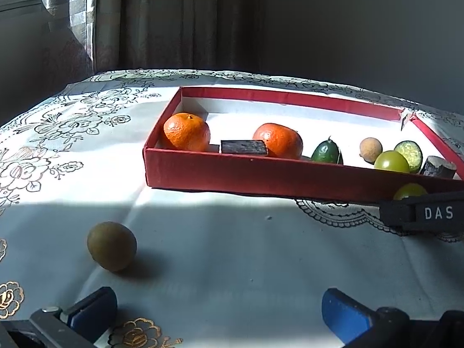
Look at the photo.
[request] As a diptych made by cutting this image in two, which panel shows the green round fruit at [391, 161], right or left?
[reply] right
[request] On a mirror-reversed display of this view, which side of the small brownish-green round fruit at [111, 242] would the green round fruit at [391, 161] show up on, right or left?
[reply] left
[request] To bring the camera into contact with one of the green round fruit at [391, 161] or the small brownish-green round fruit at [111, 242], which needs more travel?
[reply] the green round fruit
[request] Would the small brownish-green round fruit at [111, 242] appear on the right or left if this photo were shown unmirrored?
[reply] left
[request] In a y-up frame laid over the photo, is the y component of the offset vector from the small brownish-green round fruit at [111, 242] toward the green round fruit at [391, 161] positive or negative?
[reply] positive
